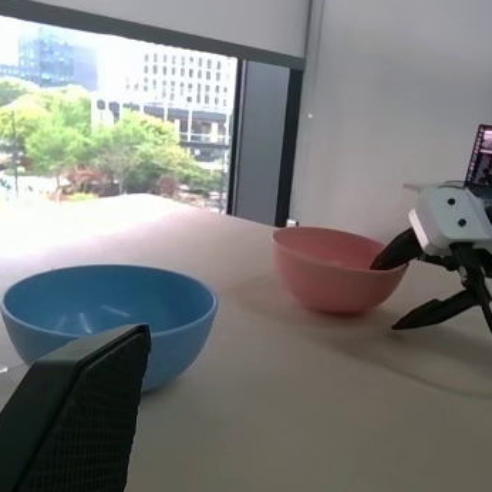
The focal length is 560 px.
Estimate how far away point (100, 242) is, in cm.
67.1
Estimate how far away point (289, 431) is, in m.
0.330
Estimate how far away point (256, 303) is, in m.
0.524
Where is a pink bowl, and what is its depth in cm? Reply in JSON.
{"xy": [336, 286], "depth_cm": 48.5}
